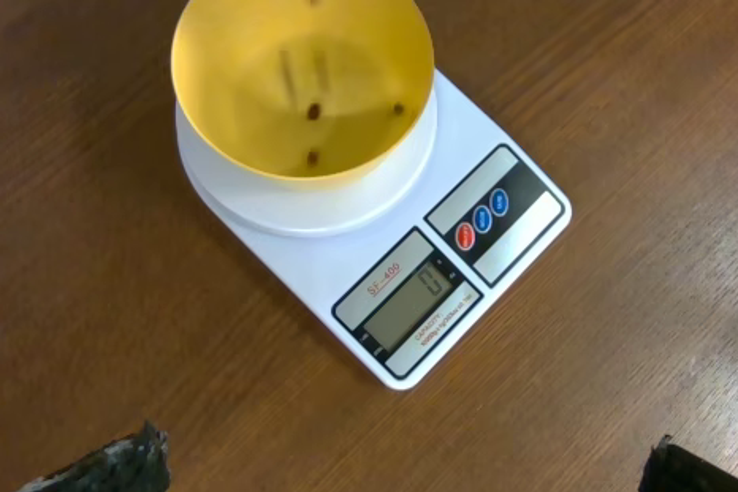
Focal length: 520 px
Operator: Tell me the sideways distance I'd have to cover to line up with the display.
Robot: 0.5 centimetres right
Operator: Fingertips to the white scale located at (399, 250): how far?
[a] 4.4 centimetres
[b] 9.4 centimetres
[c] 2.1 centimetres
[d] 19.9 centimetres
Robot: [d]
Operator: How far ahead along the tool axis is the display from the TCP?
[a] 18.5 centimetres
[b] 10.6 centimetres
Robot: [a]
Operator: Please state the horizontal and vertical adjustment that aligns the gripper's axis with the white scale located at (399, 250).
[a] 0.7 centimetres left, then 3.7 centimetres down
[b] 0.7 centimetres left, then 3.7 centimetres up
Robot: [a]
